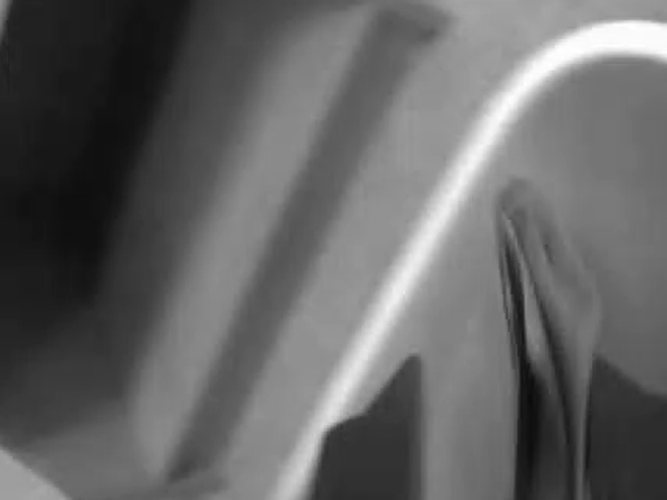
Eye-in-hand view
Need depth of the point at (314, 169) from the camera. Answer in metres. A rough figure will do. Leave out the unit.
0.60
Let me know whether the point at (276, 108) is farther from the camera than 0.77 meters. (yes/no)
No
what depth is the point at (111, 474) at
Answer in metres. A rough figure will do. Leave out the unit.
0.67
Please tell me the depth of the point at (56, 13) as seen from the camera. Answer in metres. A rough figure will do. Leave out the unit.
0.77
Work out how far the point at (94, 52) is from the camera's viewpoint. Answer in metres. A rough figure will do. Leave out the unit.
0.81
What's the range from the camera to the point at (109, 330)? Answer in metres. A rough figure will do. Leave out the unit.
0.77
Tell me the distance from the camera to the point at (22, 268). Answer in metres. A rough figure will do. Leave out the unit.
0.77
